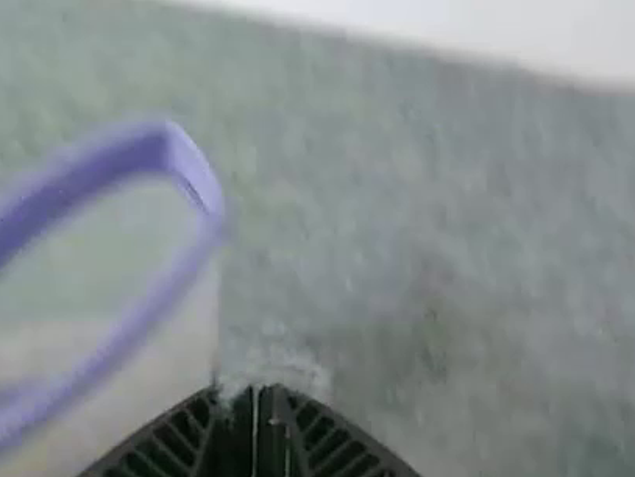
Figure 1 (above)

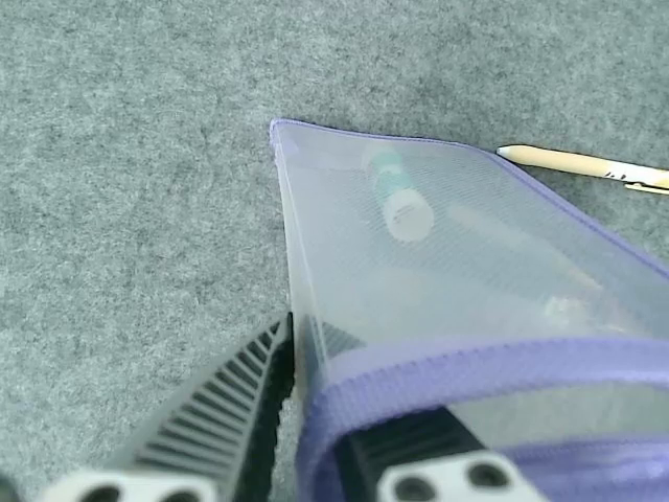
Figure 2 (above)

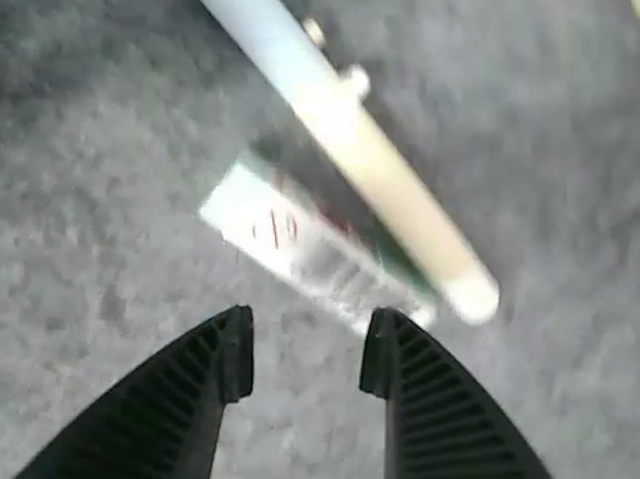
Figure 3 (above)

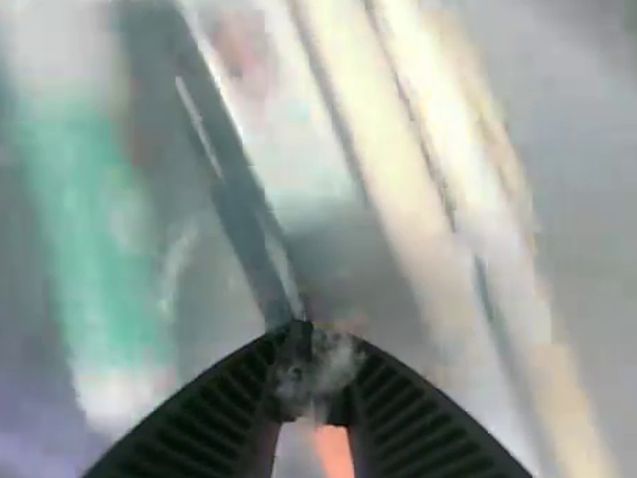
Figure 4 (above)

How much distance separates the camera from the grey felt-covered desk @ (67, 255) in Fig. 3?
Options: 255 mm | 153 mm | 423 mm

153 mm

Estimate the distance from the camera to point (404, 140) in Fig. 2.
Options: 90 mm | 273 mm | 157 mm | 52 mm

273 mm

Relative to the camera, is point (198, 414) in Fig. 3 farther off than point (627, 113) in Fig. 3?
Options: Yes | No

No

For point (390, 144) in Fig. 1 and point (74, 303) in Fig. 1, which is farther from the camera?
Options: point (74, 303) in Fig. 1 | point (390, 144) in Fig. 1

point (390, 144) in Fig. 1

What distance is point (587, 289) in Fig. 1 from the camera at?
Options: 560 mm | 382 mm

382 mm

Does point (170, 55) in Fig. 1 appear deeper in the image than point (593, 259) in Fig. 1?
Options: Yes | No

Yes

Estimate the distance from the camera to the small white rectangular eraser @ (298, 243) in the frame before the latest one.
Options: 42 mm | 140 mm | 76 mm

140 mm

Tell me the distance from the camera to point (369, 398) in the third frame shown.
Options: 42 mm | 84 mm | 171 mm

171 mm

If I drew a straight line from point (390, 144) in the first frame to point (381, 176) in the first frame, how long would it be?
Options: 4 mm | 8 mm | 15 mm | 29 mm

29 mm

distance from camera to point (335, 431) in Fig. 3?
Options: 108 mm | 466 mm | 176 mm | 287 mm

176 mm

